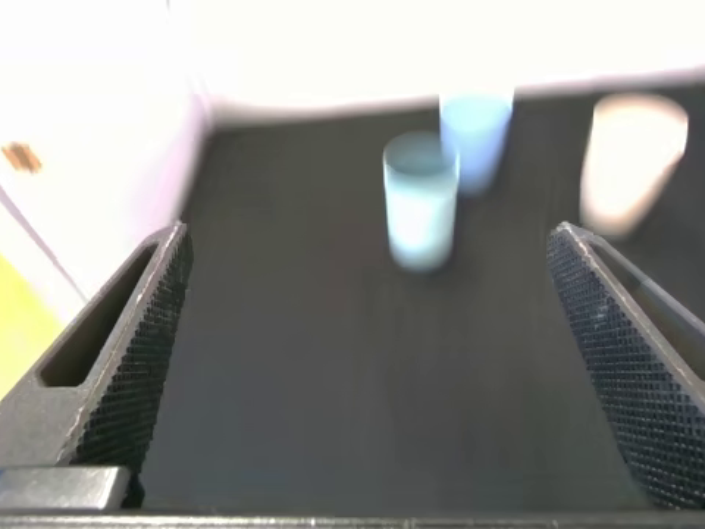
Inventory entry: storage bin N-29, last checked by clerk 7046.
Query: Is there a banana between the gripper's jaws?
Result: No, there is no banana between the jaws.
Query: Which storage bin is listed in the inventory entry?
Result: Bin N-29
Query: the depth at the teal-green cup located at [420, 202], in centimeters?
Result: Approx. 43.3 cm
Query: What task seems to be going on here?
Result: Possibly picking up or arranging cups
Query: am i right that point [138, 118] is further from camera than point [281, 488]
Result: Yes
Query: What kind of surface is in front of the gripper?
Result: It is a flat, dark, nearly black surface.
